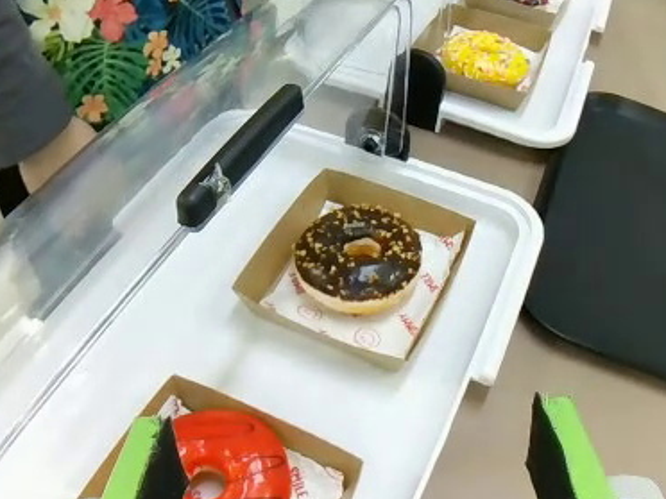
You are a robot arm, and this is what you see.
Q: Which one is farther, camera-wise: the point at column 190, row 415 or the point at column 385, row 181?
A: It would be the point at column 385, row 181.
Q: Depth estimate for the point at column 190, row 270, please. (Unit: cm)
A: Estimated at 48.4cm.
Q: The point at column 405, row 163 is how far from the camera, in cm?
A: Close to 54.2cm.
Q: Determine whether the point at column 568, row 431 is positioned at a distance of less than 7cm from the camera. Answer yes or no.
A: No
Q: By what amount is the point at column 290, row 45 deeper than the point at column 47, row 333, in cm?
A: It's 9.7cm farther away.
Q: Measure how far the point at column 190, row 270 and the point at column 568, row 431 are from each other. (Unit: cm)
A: The distance is about 39.7cm.
